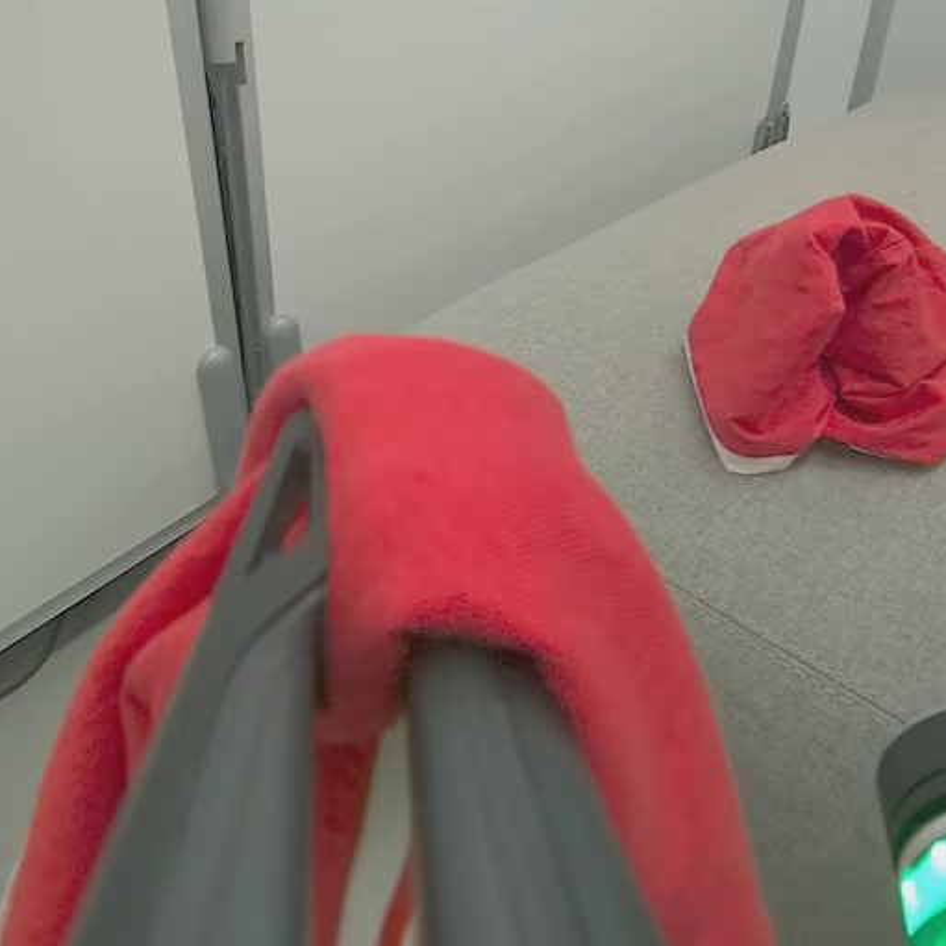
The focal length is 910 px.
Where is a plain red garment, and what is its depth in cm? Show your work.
Pixel: (839, 326)
Opposite edges: (829, 201), (839, 440)
Size in the image = √((839 − 829)² + (440 − 201)²) = 239 px
True size ≈ 11.8 cm
Distance = focal length × true size / size in the image = 910 × 11.8 / 239 = 44.9 cm
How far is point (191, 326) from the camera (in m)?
0.797
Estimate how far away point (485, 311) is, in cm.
64.0
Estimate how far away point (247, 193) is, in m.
0.788
